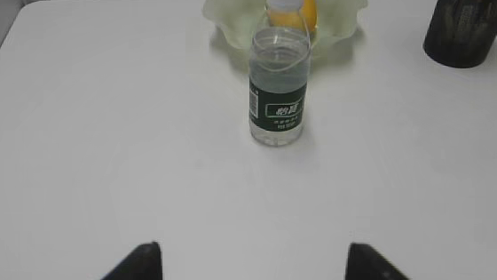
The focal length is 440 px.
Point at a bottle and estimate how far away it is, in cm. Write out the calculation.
Location: (280, 51)
Edges: (249, 58), (309, 61)
Apparent span = sqrt((309 - 249)**2 + (61 - 58)**2) = 60 px
Actual span ~ 5.5 cm
Distance from the camera = focal length * actual span / apparent span = 440 * 5.5 / 60 = 40.3 cm
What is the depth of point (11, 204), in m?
0.43
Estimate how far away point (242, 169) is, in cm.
45.1
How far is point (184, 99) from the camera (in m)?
0.53
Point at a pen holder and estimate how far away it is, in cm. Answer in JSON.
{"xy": [474, 2], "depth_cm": 48.7}
